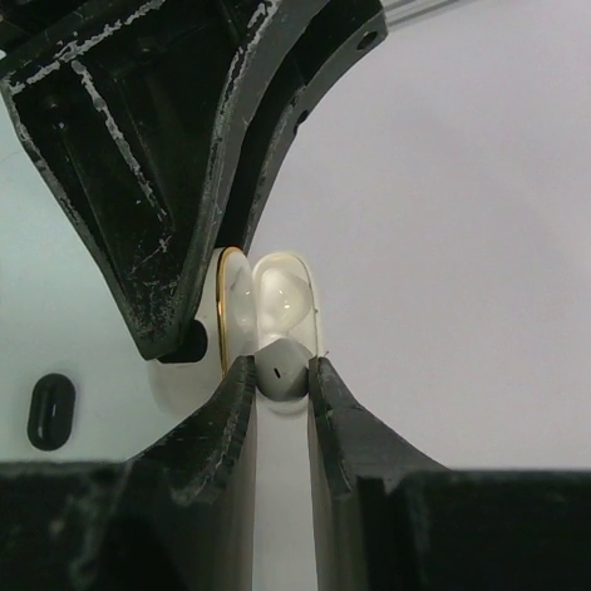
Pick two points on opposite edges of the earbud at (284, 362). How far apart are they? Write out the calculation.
Real size ≈ 1.7 cm
Edges: (284, 338), (284, 400)
Size in the image = 400 - 338 = 62 px
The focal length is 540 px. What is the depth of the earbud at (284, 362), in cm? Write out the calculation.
Distance = focal length · real size / size in the image = 540 · 1.7 / 62 = 14.8 cm
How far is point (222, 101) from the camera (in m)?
0.132
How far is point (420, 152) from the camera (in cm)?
71.2
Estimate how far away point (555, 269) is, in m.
0.624
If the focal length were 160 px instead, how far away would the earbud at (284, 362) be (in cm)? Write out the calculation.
Distance = focal length · real size / size in the image = 160 · 1.7 / 62 = 4.4 cm
